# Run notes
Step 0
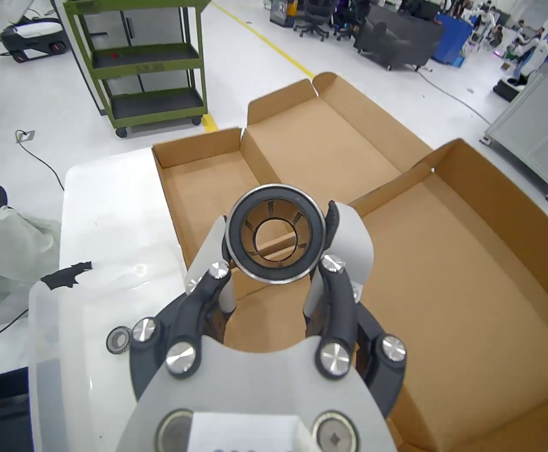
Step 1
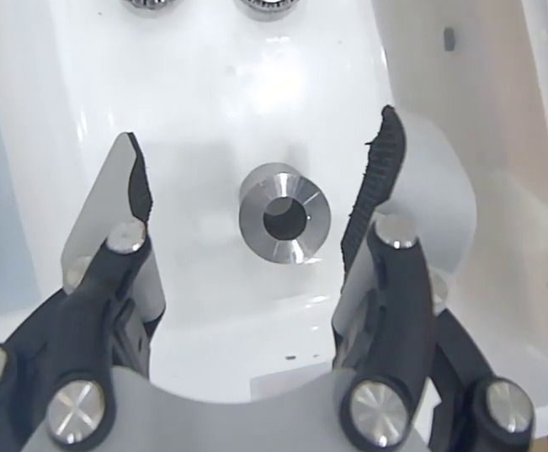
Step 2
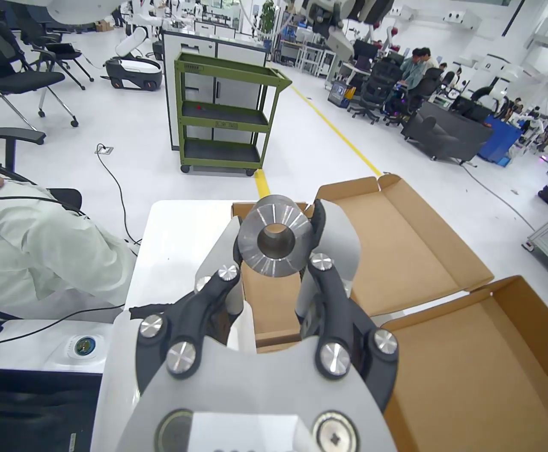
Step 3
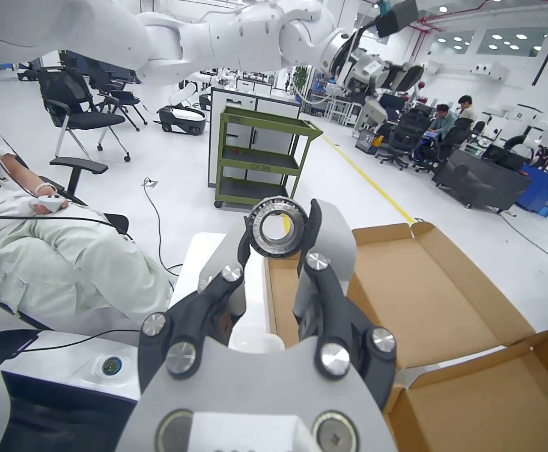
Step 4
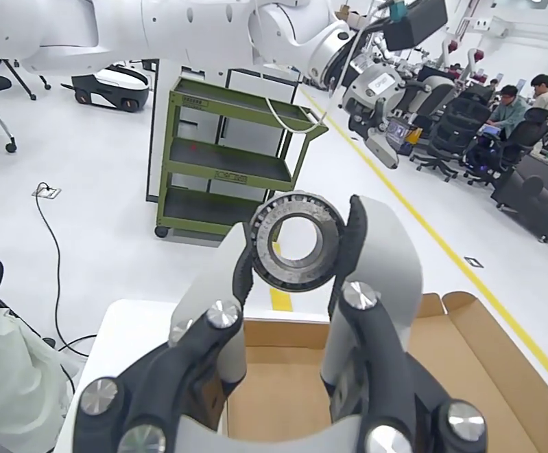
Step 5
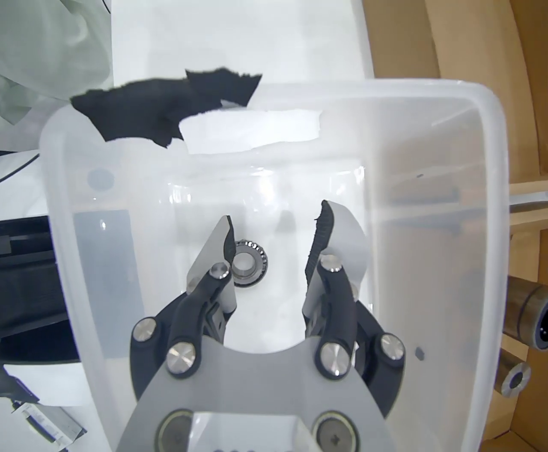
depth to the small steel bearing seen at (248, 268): 6.6 in.
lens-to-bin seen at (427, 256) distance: 5.0 in.
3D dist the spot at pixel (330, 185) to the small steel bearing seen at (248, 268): 3.9 in.
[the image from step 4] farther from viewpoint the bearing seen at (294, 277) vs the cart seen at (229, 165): The cart.
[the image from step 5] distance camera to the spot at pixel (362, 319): 3.1 in.
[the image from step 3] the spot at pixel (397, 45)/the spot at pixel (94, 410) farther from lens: The spot at pixel (397, 45).
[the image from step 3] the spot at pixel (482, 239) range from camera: 73.2 in.
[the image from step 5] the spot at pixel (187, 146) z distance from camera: 4.6 in.
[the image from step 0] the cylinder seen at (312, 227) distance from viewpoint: 4.2 in.
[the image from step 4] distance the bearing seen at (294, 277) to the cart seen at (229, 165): 59.2 in.
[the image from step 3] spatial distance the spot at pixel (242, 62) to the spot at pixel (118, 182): 73.4 in.
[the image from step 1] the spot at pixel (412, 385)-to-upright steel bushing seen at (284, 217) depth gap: 3.8 in.
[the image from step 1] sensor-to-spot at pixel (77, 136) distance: 7.9 in.
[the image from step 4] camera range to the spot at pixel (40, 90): 116.4 in.
